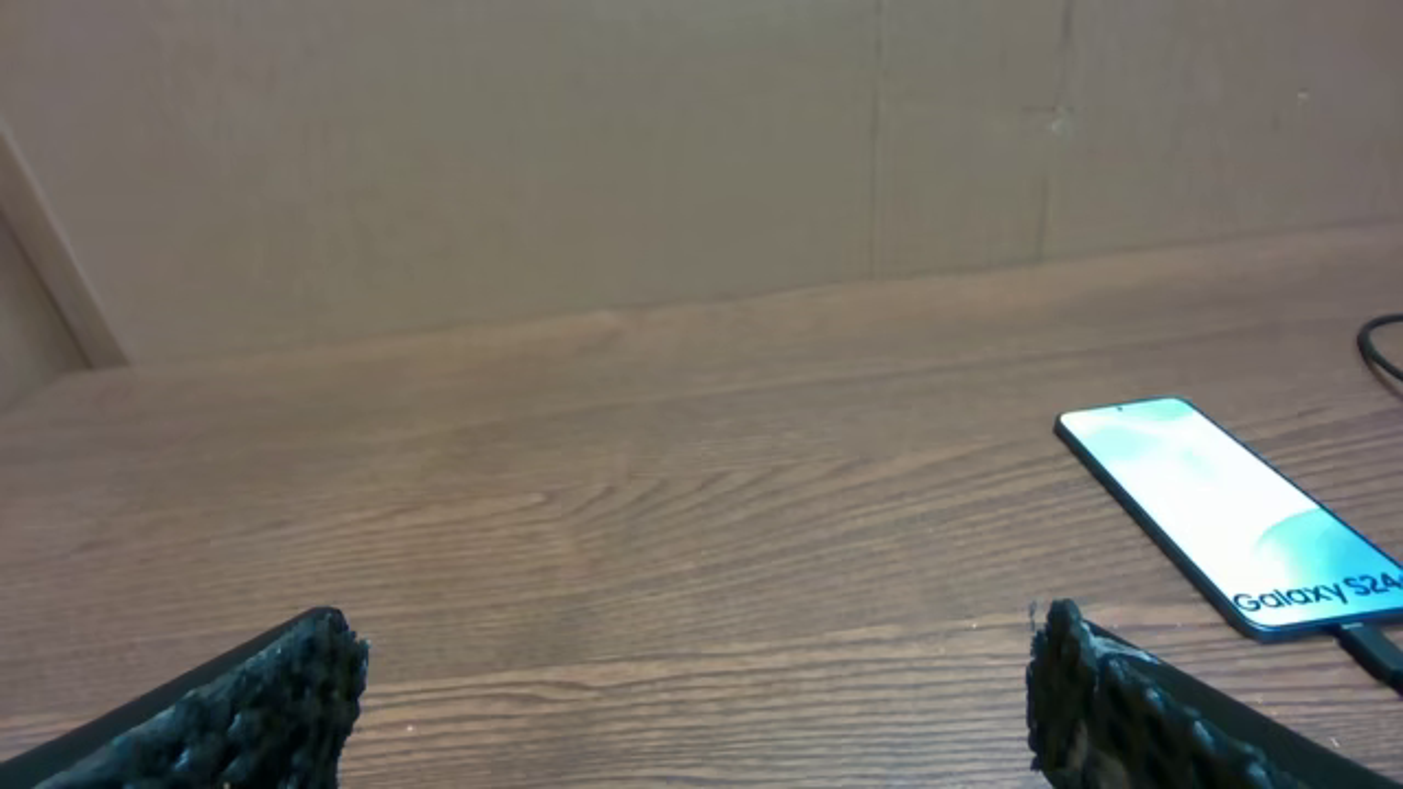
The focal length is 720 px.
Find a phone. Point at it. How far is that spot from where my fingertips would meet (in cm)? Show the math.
Where the fingertips would meet: at (696, 648), depth ≈ 9.5 cm
Phone: at (1287, 570), depth ≈ 29.1 cm
Forward = object depth - fingertip depth = 29.1 - 9.5 = 19.6 cm
Right of the fingertips ≈ 24.2 cm
Down from the fingertips ≈ 3.8 cm
Distance = sqrt(forward^2 + right^2 + down^2) = sqrt(19.6^2 + 24.2^2 + 3.8^2) = 31.4 cm
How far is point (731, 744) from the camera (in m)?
0.26
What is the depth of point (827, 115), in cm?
56.0
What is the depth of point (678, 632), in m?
0.31
